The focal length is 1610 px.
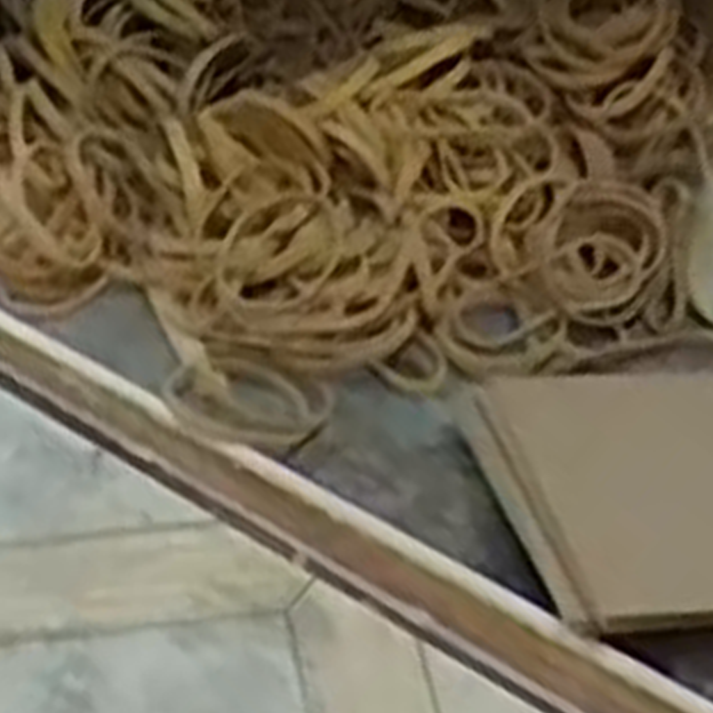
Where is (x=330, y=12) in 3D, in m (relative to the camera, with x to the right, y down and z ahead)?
(-0.011, -0.148, 0.685)

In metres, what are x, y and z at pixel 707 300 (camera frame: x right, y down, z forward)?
(0.132, -0.022, 0.616)

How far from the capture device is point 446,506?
0.545 m

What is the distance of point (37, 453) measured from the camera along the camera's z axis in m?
0.558

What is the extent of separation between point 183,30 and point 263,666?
0.871 ft

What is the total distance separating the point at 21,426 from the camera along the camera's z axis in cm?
56.5

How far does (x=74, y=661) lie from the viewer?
1.638 feet

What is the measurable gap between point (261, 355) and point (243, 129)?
0.362 feet

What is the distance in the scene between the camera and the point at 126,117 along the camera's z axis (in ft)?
2.066

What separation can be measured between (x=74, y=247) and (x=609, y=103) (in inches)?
8.79

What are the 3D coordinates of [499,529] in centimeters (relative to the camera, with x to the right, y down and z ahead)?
(4.5, 5.5, 52.8)

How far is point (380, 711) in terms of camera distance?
496mm

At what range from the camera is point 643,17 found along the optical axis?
2.064 ft

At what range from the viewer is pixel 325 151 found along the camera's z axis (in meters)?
0.628

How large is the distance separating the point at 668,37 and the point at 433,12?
11.5cm

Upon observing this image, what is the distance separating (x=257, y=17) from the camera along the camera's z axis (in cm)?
69.4

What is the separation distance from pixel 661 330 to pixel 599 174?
66 mm
